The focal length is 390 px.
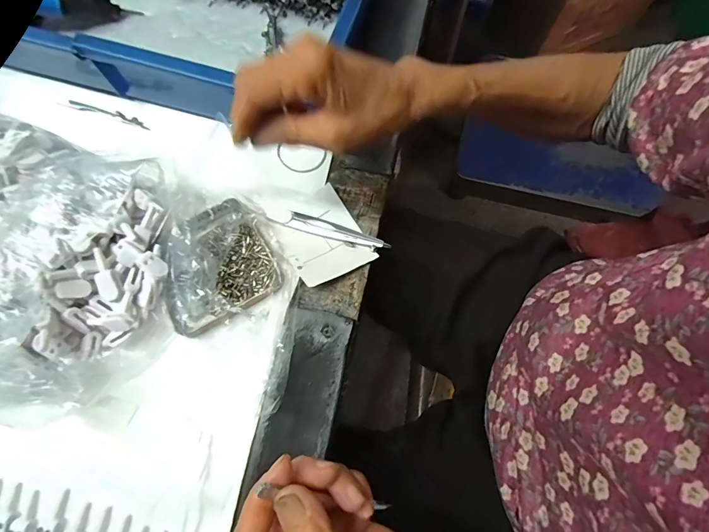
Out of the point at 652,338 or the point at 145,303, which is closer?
the point at 652,338

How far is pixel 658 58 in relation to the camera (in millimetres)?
264

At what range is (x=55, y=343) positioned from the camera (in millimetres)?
292

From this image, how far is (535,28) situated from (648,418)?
136.0 cm

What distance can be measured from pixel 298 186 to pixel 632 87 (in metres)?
0.270

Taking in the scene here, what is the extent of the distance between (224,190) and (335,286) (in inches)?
5.88

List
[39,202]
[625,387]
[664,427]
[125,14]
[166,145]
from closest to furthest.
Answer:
[664,427], [625,387], [39,202], [166,145], [125,14]

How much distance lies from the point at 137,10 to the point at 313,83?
1.224ft

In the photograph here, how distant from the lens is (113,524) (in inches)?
10.87

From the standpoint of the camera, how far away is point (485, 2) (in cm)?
118.4

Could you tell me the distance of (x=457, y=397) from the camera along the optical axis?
0.362 metres

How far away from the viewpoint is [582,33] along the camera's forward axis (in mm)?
1221

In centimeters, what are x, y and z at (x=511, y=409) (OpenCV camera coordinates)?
(12.9, 11.8, 31.8)

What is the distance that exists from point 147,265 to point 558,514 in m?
0.345

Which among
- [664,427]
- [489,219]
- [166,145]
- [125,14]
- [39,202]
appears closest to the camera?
[664,427]

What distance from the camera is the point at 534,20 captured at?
119.1 centimetres

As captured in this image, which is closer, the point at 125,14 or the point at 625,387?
the point at 625,387

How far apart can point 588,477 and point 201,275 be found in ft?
1.002

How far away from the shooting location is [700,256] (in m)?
0.197

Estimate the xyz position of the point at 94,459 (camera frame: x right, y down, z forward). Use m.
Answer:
(-0.195, 0.145, 0.289)

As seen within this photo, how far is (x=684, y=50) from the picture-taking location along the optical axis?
245 millimetres

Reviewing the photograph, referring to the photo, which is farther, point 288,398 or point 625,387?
point 288,398

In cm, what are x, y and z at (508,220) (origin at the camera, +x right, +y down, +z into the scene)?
(44.7, -13.3, 112.4)
